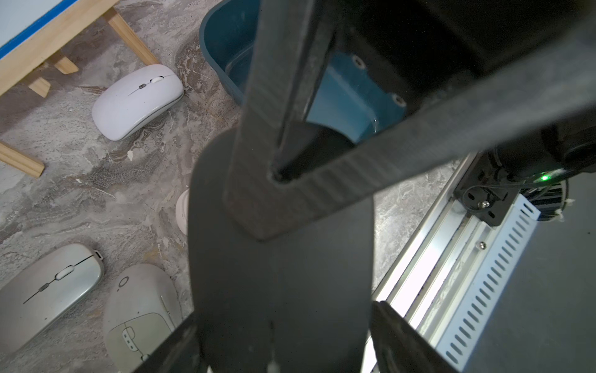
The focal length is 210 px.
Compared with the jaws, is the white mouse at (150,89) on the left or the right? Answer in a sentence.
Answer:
Measured against the claw, the white mouse at (150,89) lies left.
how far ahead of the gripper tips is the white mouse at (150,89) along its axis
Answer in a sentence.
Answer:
Along where the gripper points, the separation between its tips and the white mouse at (150,89) is 209 millimeters.
